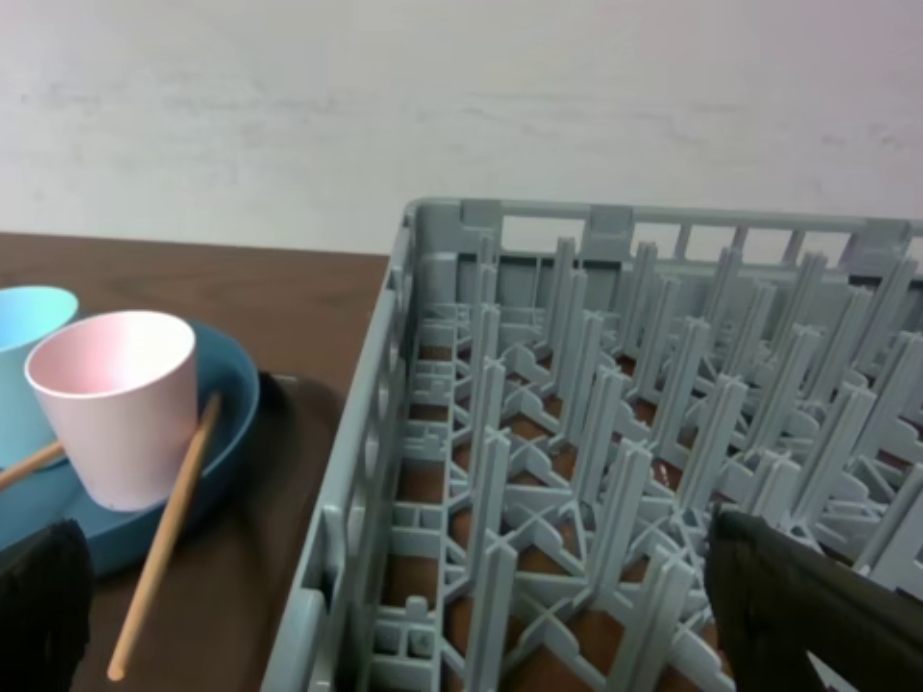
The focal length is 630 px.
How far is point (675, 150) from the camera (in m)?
0.542
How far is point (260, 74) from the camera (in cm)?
55.7
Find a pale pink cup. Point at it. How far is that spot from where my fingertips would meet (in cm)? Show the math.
Where the fingertips would meet: at (383, 572), depth ≈ 9.5 cm
Pale pink cup: at (110, 368), depth ≈ 32.8 cm
Forward = object depth - fingertip depth = 32.8 - 9.5 = 23.3 cm
Right of the fingertips ≈ -14.4 cm
Down from the fingertips ≈ -2.2 cm
Straight-line distance = √(forward² + right² + down²) = √(23.3² + (-14.4)² + (-2.2)²) = 27.5 cm
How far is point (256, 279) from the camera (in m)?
0.576
